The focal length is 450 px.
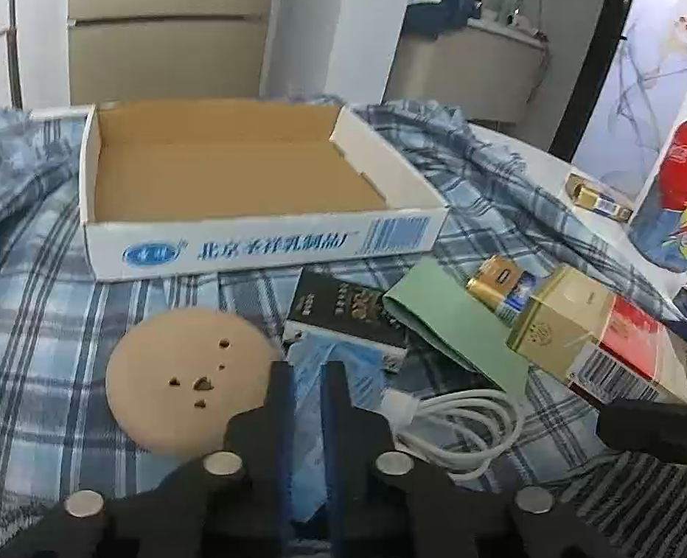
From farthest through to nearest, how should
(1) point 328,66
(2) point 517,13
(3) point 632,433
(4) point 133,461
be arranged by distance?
(2) point 517,13
(1) point 328,66
(4) point 133,461
(3) point 632,433

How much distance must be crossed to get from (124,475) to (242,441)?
108 mm

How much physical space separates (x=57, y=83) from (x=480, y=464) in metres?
1.672

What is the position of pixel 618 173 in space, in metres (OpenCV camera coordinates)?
(1.240, -0.450, 1.722)

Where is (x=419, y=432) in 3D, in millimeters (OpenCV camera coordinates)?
(37, 73, 205)

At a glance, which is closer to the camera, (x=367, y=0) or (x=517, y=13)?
(x=367, y=0)

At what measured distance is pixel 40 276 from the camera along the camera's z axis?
0.222 m

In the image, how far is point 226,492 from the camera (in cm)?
7.4

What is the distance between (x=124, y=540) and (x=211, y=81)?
47.17 inches

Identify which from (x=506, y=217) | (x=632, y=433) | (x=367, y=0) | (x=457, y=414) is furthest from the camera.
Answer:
(x=367, y=0)

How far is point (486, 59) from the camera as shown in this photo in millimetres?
1516

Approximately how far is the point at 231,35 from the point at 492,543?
1.194m

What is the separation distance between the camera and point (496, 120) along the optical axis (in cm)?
179.6

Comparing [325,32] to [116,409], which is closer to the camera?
[116,409]

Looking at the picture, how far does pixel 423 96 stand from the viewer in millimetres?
1525

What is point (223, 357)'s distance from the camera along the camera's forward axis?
0.197 metres

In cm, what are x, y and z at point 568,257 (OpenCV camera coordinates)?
(19.1, -1.6, 35.0)

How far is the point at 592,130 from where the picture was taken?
1.779 metres

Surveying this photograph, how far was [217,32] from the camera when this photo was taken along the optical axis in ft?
3.229

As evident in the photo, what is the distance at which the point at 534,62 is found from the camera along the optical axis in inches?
64.52

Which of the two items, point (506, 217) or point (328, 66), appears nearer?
point (506, 217)

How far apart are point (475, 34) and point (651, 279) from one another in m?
1.336

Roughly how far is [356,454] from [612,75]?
2146mm
